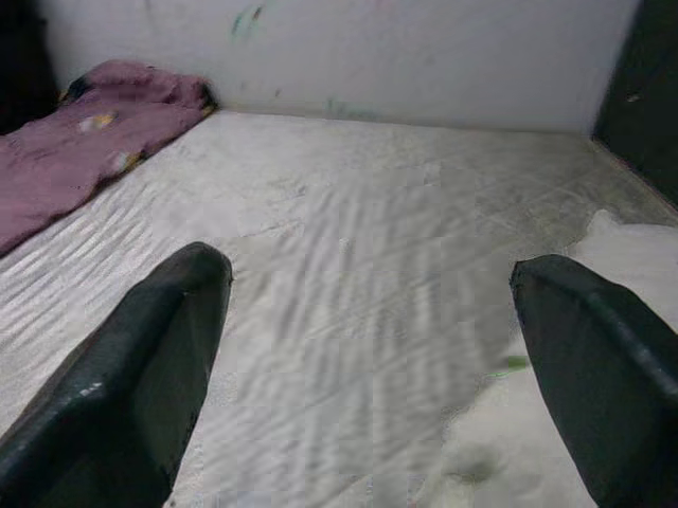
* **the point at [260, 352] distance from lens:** 57.8 cm
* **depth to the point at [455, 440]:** 41.4 cm
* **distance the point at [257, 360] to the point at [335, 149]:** 76.7 cm
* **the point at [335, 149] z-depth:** 119.8 cm
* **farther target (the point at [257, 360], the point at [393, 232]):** The point at [393, 232]
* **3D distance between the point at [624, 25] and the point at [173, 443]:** 154.0 cm
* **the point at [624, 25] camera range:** 119.4 cm
